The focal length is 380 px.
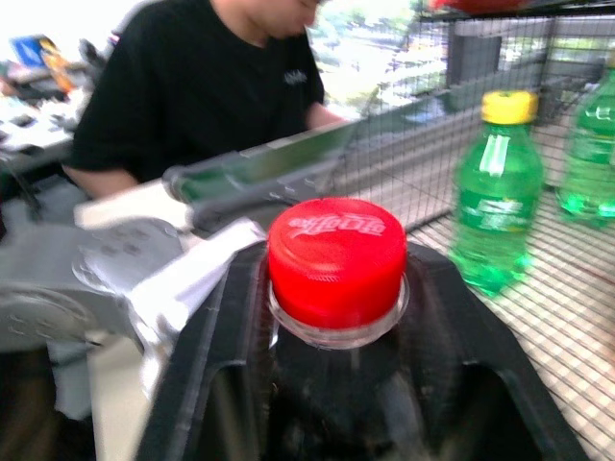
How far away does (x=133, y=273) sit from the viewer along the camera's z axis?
7.11 inches

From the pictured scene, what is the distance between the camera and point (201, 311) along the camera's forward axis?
68mm

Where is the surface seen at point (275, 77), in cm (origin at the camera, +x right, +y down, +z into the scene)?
(-5.5, -30.9, 76.4)

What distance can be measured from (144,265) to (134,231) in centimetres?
3.1

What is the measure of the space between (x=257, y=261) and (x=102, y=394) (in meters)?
0.283

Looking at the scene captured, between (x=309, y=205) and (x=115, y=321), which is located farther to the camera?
(x=115, y=321)

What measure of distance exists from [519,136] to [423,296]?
0.226 m

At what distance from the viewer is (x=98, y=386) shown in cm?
29.6

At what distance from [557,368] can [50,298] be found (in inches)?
11.99

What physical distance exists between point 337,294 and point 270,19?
691mm

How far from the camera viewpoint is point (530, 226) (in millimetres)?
281

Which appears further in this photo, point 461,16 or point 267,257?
point 461,16

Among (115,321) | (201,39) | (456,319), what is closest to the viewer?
(456,319)

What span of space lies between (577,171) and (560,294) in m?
0.123

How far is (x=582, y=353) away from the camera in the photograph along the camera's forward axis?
10.00 inches

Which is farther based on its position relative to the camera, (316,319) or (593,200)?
(593,200)

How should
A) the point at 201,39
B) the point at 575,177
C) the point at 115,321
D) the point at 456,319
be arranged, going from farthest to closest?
the point at 201,39
the point at 575,177
the point at 115,321
the point at 456,319

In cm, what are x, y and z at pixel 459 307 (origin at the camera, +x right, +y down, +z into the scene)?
(2.7, 1.4, 6.6)

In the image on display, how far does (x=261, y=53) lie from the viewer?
0.722m

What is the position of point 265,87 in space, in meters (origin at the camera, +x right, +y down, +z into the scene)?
(-0.073, -0.285, 0.757)

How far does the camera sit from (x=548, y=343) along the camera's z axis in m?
0.265

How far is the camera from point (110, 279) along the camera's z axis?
17.9 cm

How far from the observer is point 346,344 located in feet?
0.239
